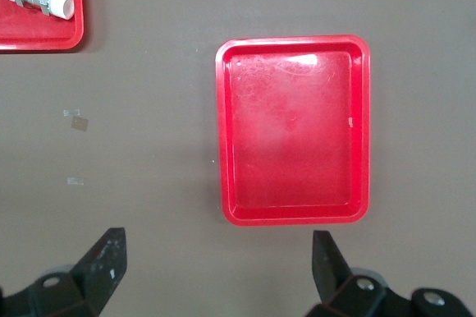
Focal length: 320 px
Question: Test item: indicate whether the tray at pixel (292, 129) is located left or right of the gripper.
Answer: right

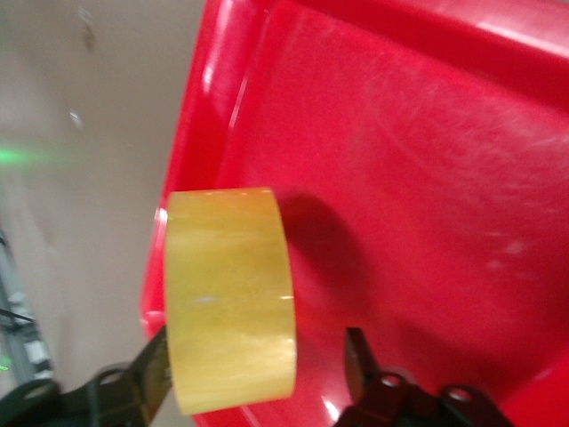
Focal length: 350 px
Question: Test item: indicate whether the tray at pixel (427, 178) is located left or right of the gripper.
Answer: right

